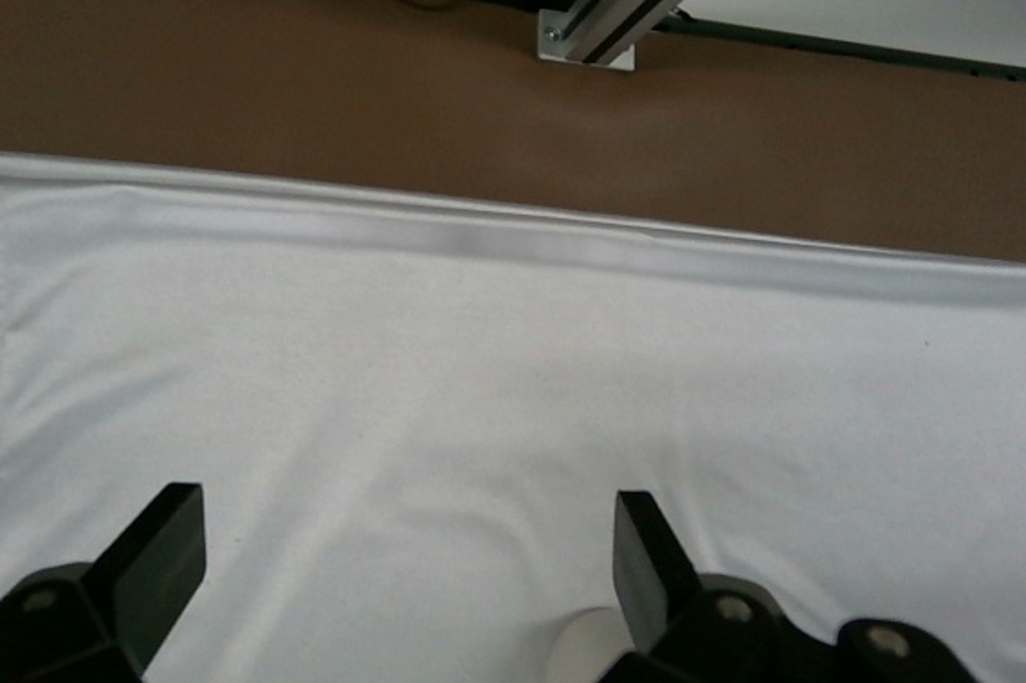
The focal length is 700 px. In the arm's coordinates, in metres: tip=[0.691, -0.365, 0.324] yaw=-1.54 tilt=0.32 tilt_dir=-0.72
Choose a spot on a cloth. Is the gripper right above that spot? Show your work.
Cloth: pixel (412, 357)
Spot straight below the gripper: (338, 416)
Gap right in the image ≈ 0.051 m
Gap up in the image ≈ 0.039 m
Image right, in the arm's axes = (cos(yaw), sin(yaw)) = (cos(-1.54), sin(-1.54)) = (0.031, -1.000)
Image up, in the arm's axes = (-sin(yaw), cos(yaw)) = (1.000, 0.031)
Move = gap right · image right + gap up · image up = 0.051 · (0.031, -1.000) + 0.039 · (1.000, 0.031) = (0.041, -0.050) m
Goal = tip + move = (0.691, -0.365) + (0.041, -0.050) = (0.732, -0.415) m
Distance to move = √(0.041² + (-0.050)²) = 0.065 m
Lined up (within 0.02 m)? 0.065 ≥ 0.02, so no
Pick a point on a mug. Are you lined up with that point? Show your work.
Mug: pixel (585, 649)
Spot straight below the gripper: (338, 416)
Gap right in the image ≈ 0.165 m
Gap up in the image ≈ -0.160 m
Image right, in the arm's axes = (cos(yaw), sin(yaw)) = (cos(-1.54), sin(-1.54)) = (0.031, -1.000)
Image up, in the arm's axes = (-sin(yaw), cos(yaw)) = (1.000, 0.031)
Move = gap right · image right + gap up · image up = 0.165 · (0.031, -1.000) + (-0.160) · (1.000, 0.031) = (-0.155, -0.170) m
Goal = tip + move = (0.691, -0.365) + (-0.155, -0.170) = (0.536, -0.535) m
Distance to move = √((-0.155)² + (-0.170)²) = 0.230 m
Lined up (within 0.02 m)? 0.230 ≥ 0.02, so no
